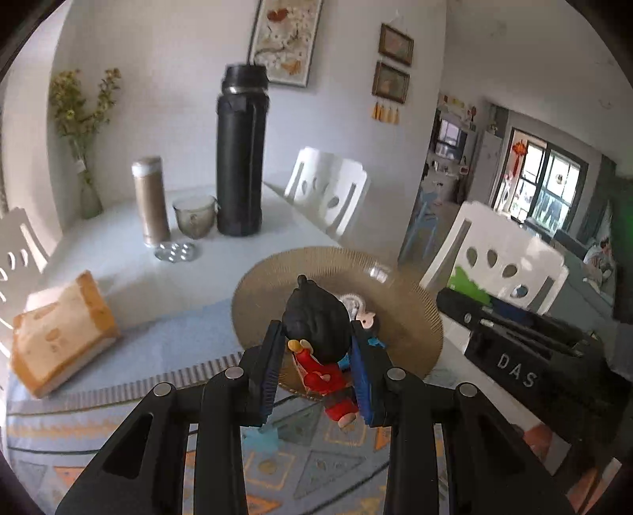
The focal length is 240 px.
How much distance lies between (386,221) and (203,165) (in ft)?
3.815

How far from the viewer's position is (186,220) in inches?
18.63

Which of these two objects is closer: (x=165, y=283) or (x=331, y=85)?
(x=165, y=283)

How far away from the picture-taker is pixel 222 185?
0.483 m

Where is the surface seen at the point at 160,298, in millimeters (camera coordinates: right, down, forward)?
(-259, 58, 348)

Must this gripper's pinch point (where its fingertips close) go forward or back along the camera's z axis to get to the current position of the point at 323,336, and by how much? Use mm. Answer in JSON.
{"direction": "back", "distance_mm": 27}

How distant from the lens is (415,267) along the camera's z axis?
2129mm

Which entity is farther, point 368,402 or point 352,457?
point 352,457

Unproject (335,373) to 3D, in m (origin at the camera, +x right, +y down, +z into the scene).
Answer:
(0.010, 0.049, 0.102)

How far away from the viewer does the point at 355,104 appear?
0.970 metres

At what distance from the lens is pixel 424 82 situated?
1051 millimetres

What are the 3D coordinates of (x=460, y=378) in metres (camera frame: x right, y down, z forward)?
(0.218, 0.168, 0.285)

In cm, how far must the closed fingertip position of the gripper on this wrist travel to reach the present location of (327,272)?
27.4

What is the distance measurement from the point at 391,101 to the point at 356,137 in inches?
12.62

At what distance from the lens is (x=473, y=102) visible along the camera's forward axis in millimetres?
3111

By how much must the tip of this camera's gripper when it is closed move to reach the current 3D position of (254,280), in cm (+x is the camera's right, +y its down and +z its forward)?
(-8.0, -1.4, 19.2)

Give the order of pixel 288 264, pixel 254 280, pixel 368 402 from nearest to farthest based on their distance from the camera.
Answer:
pixel 368 402
pixel 254 280
pixel 288 264

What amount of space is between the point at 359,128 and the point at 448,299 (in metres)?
1.155

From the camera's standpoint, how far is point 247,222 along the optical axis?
20.70 inches

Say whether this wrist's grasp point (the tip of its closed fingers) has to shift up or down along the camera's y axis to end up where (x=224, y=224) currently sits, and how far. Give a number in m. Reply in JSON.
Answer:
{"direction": "up", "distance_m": 0.128}

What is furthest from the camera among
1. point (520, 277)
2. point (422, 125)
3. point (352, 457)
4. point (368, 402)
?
point (422, 125)

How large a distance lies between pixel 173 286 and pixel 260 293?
18.2 centimetres

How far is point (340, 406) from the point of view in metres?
0.098

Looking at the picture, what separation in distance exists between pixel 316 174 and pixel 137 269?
64.1cm

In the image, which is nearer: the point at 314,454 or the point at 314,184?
the point at 314,454

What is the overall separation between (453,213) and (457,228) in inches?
149.99

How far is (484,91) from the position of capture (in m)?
3.021
